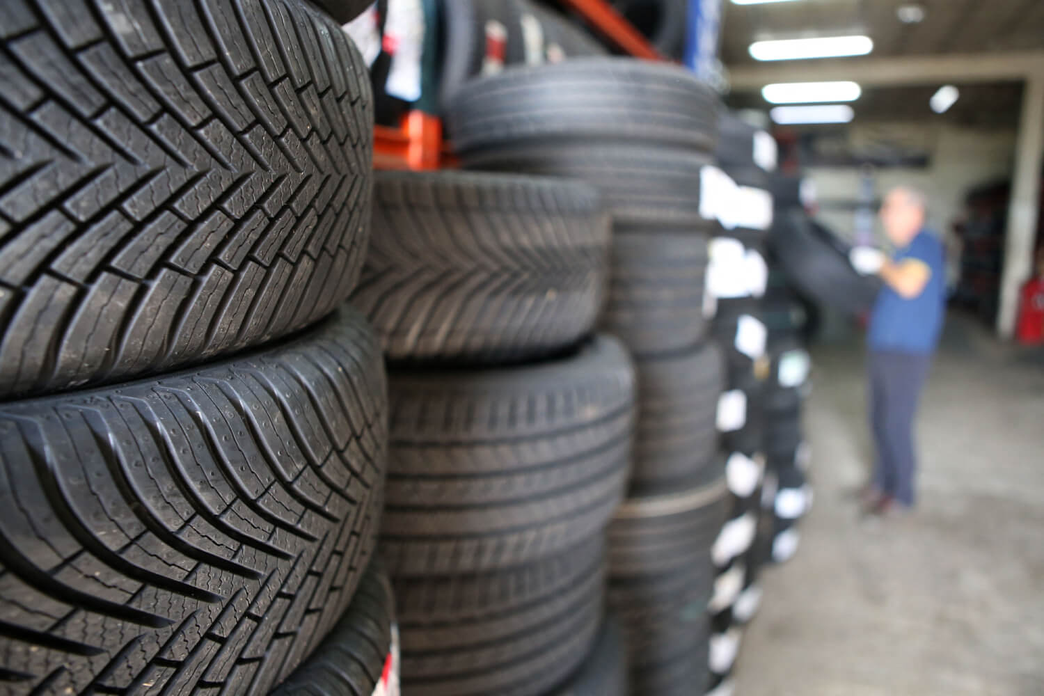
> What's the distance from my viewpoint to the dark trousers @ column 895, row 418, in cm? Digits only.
458.1
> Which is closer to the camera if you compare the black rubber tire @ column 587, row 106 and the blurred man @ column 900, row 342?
black rubber tire
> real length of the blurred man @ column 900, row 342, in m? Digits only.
1.641
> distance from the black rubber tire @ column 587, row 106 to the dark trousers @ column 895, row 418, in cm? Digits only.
293.1
